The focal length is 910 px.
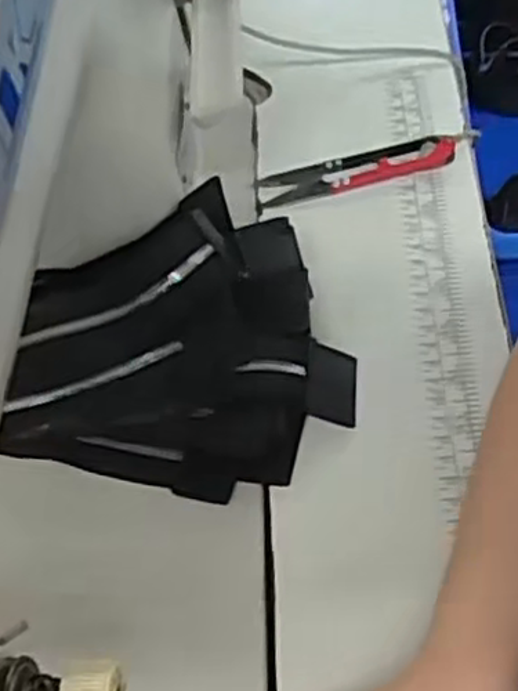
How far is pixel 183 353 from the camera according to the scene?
1.303 ft

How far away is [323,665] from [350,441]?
0.096 m

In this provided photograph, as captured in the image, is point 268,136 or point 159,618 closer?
point 159,618

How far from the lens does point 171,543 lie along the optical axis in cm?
38.0

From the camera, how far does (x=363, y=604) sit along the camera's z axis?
34.8cm

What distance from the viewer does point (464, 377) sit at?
40.0 centimetres

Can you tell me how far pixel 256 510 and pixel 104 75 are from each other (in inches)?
7.46

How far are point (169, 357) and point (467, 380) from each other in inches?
5.12

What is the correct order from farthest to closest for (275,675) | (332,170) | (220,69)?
(220,69)
(332,170)
(275,675)

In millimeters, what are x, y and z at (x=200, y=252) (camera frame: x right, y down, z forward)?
(-23, -39, 402)

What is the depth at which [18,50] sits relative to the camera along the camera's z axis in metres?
0.274

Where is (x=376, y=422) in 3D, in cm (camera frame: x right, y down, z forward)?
(5.1, 3.4, 39.6)

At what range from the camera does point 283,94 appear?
52.9 centimetres

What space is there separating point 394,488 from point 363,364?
2.52 inches

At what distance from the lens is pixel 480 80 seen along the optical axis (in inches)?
32.75

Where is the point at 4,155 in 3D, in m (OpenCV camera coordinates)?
(-0.065, -0.049, 0.255)

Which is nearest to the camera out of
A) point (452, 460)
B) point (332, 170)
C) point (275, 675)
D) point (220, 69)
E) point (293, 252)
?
point (275, 675)

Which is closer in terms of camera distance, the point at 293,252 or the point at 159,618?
the point at 159,618

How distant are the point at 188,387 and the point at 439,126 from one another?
211 mm

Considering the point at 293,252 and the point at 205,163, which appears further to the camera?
the point at 205,163

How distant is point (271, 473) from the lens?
384mm

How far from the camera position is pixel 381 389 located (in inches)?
16.00

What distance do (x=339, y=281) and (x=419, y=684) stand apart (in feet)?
0.733
